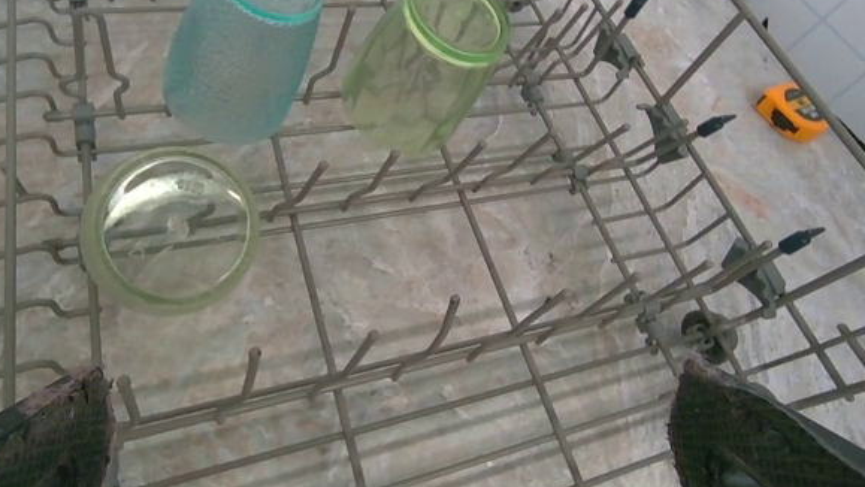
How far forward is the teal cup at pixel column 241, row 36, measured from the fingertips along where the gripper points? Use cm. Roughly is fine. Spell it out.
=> twenty-one centimetres
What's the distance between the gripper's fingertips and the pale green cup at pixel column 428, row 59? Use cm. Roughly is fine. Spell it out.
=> twenty-four centimetres
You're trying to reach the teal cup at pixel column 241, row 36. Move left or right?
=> left
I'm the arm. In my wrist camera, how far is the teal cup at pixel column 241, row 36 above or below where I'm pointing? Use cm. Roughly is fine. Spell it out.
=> up by one centimetre
